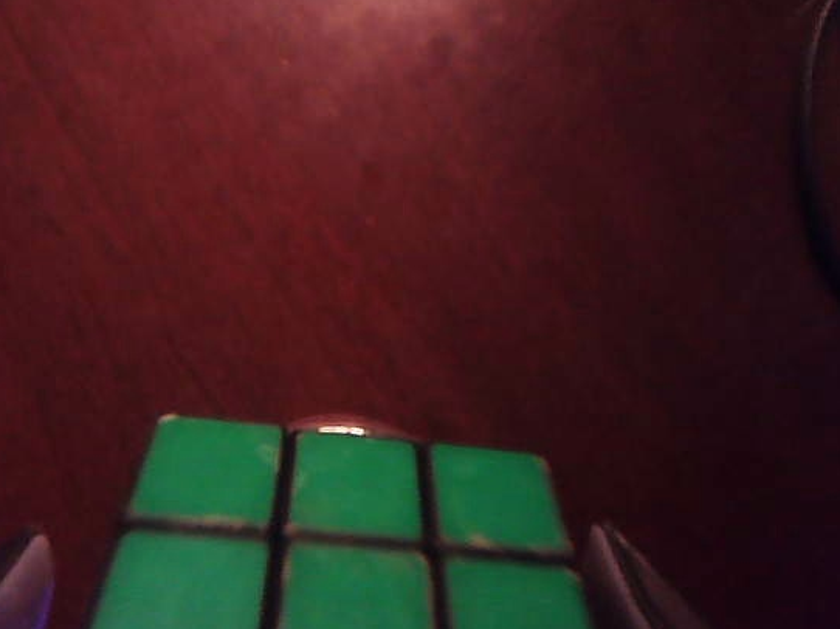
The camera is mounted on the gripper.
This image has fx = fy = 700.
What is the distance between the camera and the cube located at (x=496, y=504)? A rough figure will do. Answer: 9cm
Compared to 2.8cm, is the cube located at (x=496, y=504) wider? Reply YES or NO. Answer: NO
